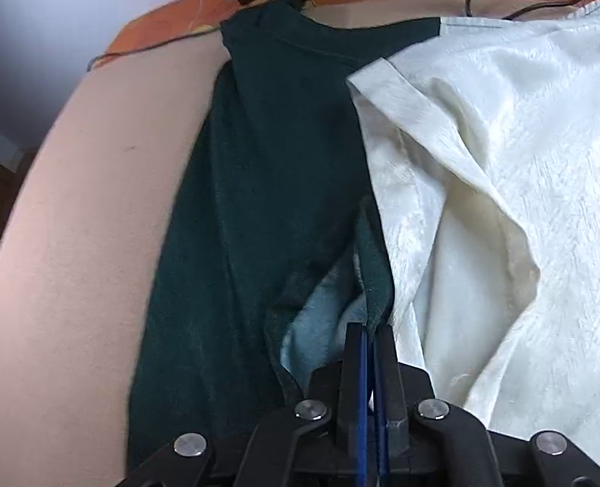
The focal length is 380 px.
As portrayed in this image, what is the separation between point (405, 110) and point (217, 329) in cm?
12.8

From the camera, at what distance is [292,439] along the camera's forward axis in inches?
2.72

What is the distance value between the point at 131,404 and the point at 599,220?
0.810ft

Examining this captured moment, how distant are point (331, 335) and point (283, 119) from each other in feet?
0.41

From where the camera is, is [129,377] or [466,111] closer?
[466,111]

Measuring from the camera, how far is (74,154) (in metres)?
0.32

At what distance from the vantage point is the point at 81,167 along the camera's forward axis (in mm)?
303

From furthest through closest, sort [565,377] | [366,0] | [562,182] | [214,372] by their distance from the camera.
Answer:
[366,0] > [214,372] > [562,182] > [565,377]

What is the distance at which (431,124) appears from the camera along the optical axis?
5.63 inches

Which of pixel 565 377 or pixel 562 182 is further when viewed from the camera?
pixel 562 182

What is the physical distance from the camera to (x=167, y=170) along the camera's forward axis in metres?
0.24

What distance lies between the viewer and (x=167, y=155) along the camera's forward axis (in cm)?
25.1

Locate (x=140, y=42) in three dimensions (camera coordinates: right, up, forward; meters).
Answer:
(-0.179, 0.208, 0.354)

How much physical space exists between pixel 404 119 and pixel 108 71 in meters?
0.36

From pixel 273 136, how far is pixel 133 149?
0.13 metres

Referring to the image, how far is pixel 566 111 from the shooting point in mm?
146

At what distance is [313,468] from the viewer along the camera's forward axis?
0.07m

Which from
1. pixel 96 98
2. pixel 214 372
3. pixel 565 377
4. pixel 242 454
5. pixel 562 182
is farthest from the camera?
pixel 96 98

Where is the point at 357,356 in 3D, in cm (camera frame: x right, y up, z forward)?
(1.4, -2.9, 9.6)

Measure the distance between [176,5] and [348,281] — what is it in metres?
0.38

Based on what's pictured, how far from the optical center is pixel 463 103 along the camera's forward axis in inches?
5.90

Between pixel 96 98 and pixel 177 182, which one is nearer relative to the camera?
pixel 177 182

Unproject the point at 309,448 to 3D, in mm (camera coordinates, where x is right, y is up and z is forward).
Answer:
(1, -41, 71)
